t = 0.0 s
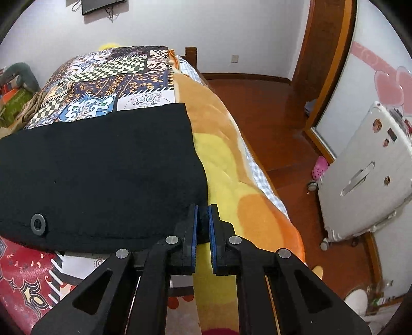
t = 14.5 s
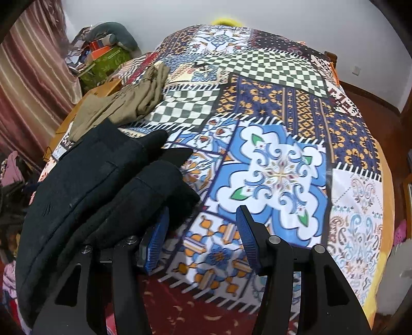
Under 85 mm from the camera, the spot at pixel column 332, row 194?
No.
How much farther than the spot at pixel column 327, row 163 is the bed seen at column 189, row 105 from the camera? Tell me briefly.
My estimate is 88 mm.
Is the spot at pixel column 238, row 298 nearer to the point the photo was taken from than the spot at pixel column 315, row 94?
Yes.
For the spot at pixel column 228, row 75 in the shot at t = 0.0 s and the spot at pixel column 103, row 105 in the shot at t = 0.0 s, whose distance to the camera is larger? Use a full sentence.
The more distant is the spot at pixel column 228, row 75 in the shot at t = 0.0 s.
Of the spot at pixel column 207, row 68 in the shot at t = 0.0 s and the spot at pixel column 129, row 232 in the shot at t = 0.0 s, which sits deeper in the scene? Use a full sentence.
That would be the spot at pixel column 207, row 68 in the shot at t = 0.0 s.
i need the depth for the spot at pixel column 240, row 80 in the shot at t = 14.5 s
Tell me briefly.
Around 220 mm.
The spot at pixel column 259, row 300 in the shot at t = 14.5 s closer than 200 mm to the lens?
Yes.
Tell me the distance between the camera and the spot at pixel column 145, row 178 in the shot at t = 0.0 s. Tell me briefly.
I'd estimate 126 mm.
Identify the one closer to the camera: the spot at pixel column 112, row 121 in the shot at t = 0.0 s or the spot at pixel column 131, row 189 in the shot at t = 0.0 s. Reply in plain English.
The spot at pixel column 131, row 189 in the shot at t = 0.0 s, I think.
